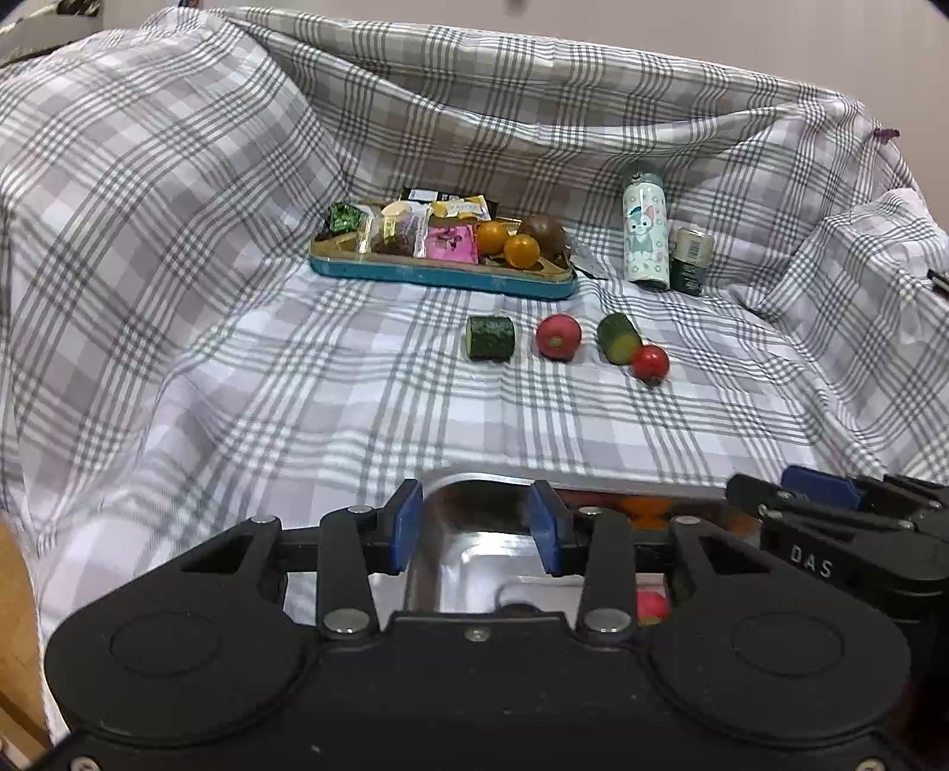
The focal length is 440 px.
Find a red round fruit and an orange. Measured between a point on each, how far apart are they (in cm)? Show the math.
Red round fruit: pixel (558, 335), depth ≈ 36.9 cm
Orange: pixel (522, 250), depth ≈ 44.7 cm
Difference in the image plane ≈ 10.2 cm
Depth difference = 44.7 − 36.9 = 7.8 cm
Total distance = √(difference in the image plane² + depth difference²) = √(10.2² + 7.8²) = 12.8 cm
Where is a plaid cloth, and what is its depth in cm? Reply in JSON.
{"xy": [185, 381], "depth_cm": 23.7}
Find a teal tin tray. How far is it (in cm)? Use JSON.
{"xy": [334, 258], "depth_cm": 44.7}
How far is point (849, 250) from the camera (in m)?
0.411
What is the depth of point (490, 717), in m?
0.042
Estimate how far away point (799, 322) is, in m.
0.519
